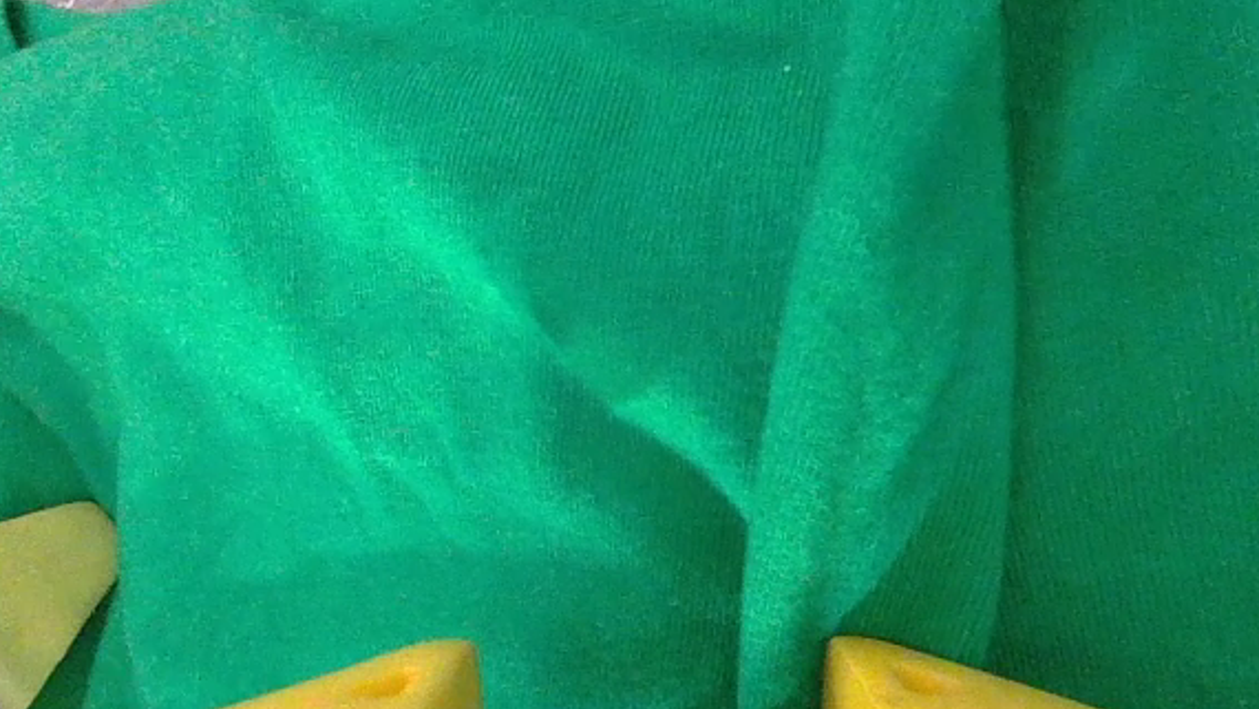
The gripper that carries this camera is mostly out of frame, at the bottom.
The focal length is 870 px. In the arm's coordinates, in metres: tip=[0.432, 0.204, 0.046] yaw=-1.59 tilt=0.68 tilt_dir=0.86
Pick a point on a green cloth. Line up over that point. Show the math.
Green cloth: at (484, 274)
Where the gripper would land: (692, 652)
Error right in the image ≈ -0.027 m
Error up in the image ≈ 0.044 m
Image right, in the arm's axes = (cos(yaw), sin(yaw)) = (cos(-1.59), sin(-1.59)) = (-0.019, -1.000)
Image up, in the arm's axes = (-sin(yaw), cos(yaw)) = (1.000, -0.019)
Move = error right * image right + error up * image up = -0.027 * (-0.019, -1.000) + 0.044 * (1.000, -0.019) = (0.045, 0.026) m
New position = tip + move = (0.432, 0.204) + (0.045, 0.026) = (0.477, 0.230) m
Length of the move = sqrt(0.045^2 + 0.026^2) = 0.052 m
Already lined up (within 0.02 m)? 0.052 >= 0.02, so no
